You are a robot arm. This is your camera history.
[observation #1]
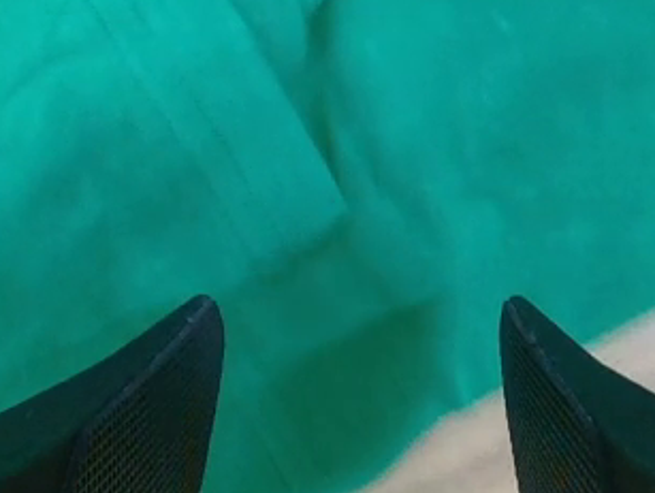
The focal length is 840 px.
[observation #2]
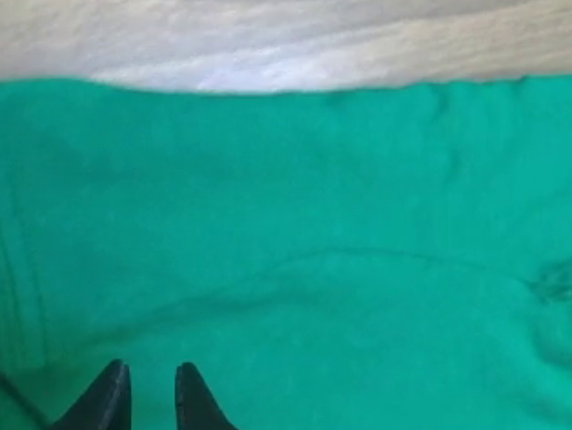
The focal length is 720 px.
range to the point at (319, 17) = 21.9 cm
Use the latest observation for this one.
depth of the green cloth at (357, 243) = 21.8 cm
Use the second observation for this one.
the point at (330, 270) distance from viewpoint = 21.2 cm
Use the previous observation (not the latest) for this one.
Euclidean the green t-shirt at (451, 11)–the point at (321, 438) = 9.7 cm
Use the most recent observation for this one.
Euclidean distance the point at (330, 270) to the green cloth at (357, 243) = 1.3 cm
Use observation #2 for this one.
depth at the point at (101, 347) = 17.6 cm
